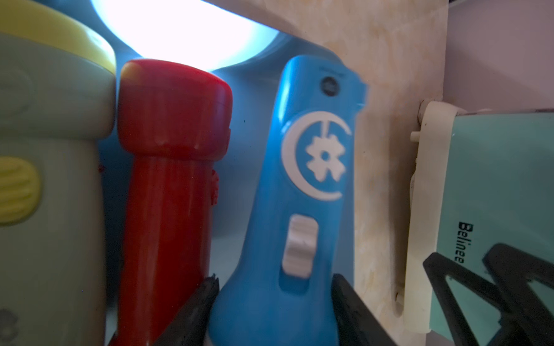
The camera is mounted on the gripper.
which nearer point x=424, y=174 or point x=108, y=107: Point x=108, y=107.
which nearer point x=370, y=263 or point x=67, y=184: Point x=67, y=184.
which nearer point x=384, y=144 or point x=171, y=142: Point x=171, y=142.
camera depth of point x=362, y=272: 24.1 cm.
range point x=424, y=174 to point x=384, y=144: 5.5 cm.
